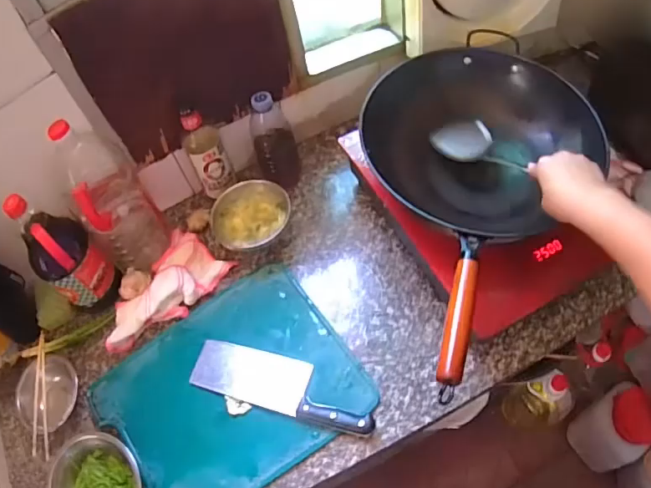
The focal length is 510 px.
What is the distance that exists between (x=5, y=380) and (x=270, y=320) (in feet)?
1.752

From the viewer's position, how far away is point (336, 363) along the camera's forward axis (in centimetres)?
73.5

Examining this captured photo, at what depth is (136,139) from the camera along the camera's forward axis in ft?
2.494

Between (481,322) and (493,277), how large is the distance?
0.063 m

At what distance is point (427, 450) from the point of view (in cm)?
128.6

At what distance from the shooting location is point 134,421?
0.722m

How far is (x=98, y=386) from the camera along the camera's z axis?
2.479 feet

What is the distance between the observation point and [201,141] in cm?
79.0

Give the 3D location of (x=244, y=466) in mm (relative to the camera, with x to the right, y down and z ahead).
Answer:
(-116, 309, 664)

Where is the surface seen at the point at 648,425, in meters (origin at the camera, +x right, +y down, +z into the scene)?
(0.804, 0.416, 1.024)

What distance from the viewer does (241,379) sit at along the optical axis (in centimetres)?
72.5

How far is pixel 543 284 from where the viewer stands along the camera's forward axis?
0.702 m

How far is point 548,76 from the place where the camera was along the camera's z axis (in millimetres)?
724

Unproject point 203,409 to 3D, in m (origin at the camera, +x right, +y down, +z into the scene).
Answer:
(-0.185, 0.243, 0.724)
